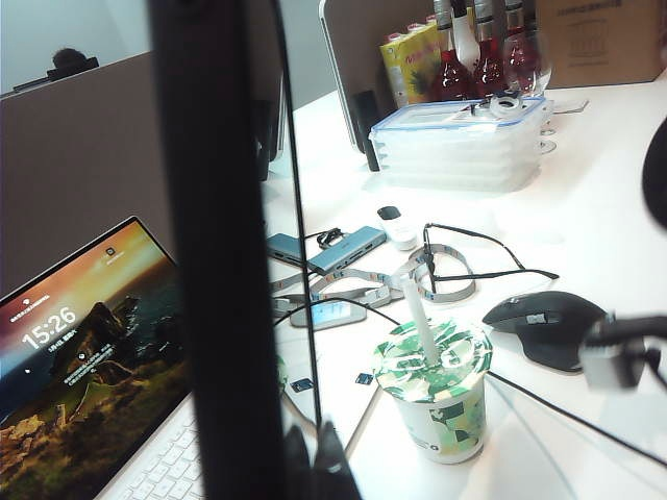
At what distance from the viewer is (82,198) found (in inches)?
25.04

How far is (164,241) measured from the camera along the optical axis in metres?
0.726

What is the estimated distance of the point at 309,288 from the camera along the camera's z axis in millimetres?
647

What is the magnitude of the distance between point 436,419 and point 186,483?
240mm

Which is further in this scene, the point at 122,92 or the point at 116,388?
the point at 122,92

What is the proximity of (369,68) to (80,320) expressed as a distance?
75.3 cm

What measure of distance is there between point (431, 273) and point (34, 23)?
4.434m

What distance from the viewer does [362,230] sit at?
741 millimetres

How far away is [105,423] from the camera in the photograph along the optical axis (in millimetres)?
463

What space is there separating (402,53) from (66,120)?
63.8cm

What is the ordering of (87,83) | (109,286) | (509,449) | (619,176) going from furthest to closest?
(619,176)
(87,83)
(109,286)
(509,449)

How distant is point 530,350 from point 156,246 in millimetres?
421

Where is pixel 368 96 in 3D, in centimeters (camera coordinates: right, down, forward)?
(5.2, -31.2, 95.3)

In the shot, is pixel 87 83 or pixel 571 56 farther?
pixel 571 56

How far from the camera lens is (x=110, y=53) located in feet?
13.649

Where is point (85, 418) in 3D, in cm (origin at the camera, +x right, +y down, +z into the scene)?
(-24.4, 15.9, 45.3)

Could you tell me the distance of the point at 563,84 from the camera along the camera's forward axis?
1.129 meters

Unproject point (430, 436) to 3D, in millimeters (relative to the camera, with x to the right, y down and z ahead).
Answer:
(67, 140, 358)

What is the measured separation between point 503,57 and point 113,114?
676 millimetres

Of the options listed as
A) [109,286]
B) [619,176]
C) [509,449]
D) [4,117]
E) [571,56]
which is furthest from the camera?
[571,56]

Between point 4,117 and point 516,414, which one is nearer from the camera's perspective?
point 516,414

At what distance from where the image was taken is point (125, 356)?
1.622 feet

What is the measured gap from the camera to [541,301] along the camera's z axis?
1.478 feet
